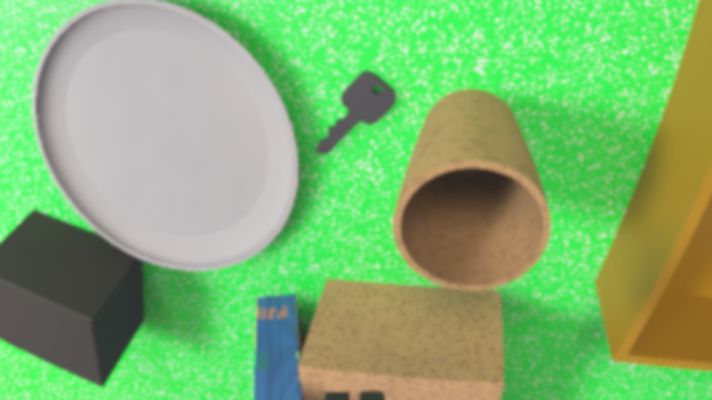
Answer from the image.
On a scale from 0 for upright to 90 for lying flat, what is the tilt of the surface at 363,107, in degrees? 89
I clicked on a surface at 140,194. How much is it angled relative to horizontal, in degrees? 0
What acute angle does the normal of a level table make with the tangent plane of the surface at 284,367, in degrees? 0
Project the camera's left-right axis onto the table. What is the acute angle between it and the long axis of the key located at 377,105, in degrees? 51
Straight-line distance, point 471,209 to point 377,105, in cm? 5.5
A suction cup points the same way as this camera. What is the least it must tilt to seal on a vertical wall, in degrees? 56
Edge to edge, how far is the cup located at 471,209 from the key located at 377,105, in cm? 1.3
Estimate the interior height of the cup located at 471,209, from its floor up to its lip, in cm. 6.3
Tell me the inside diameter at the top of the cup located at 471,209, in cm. 4.3
